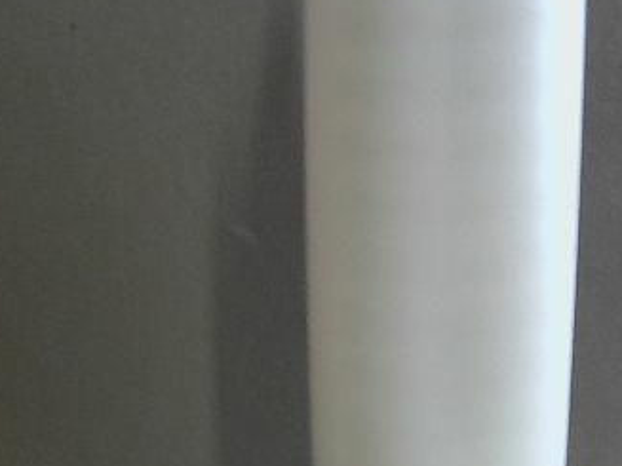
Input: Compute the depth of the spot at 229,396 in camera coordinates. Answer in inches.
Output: The spot at 229,396 sits about 8.8 inches away.
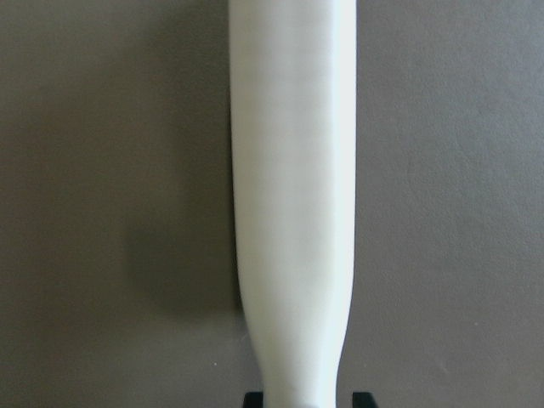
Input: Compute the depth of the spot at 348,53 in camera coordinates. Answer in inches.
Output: The spot at 348,53 sits about 4.7 inches away.
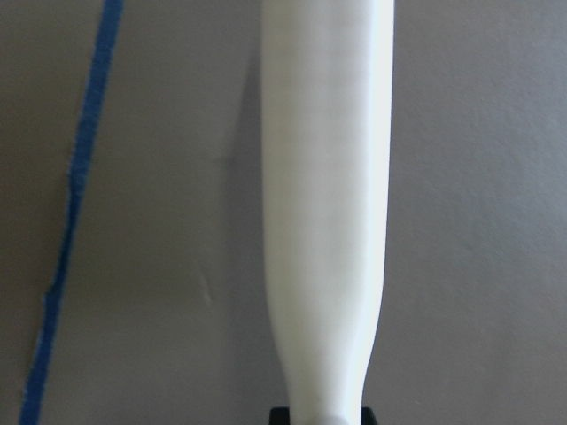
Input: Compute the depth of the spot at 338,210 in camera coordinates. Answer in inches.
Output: The spot at 338,210 sits about 4.3 inches away.
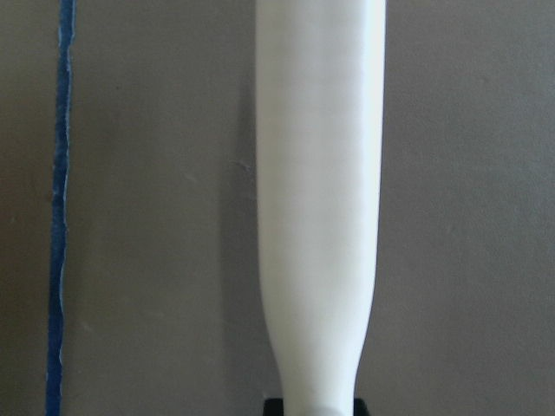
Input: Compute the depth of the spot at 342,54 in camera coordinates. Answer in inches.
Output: The spot at 342,54 sits about 4.2 inches away.
